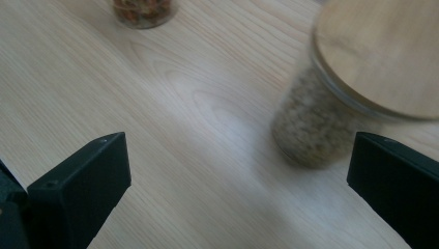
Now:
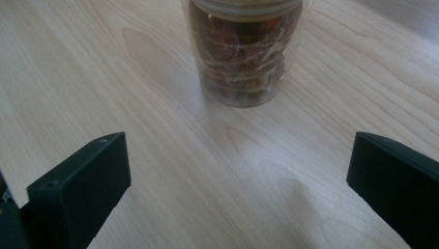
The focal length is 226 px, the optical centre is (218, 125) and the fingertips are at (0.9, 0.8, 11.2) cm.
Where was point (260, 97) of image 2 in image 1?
[156, 20]
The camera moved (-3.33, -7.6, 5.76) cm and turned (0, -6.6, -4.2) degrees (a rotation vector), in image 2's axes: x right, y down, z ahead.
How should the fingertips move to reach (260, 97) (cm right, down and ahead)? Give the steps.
In image 1: (156, 20)
Lens distortion: small
Corrected for the turn = (156, 20) rotated by (0, 6.6, 4.2) degrees = (191, 19)
Disparity in y = 19 - 97 = -78 px
Pixels from centre = 19 - 125 = -106 px
Depth = (focal length * move down - pixels from centre * move ahead) / disparity = (226 * (-7.6) - (-106) * 5.76) / (-78) = (-1717.6 - (-610.56)) / (-78) = -1107.04 / (-78) = 14.2 cm
Right of the camera = (x - centre x) * depth / focal length = (260 - 218) * 14.2 / 226 = 2.6 cm
Down from the camera = (y - centre y) * depth / focal length = (97 - 125) * 14.2 / 226 = -1.8 cm
From the fingertips = (right, down, depth) - fingertips = (2.6, -1.8, 14.2) - (0.9, 0.8, 11.2) = (1.7, -2.6, 3.0) cm
Between the fingers? no
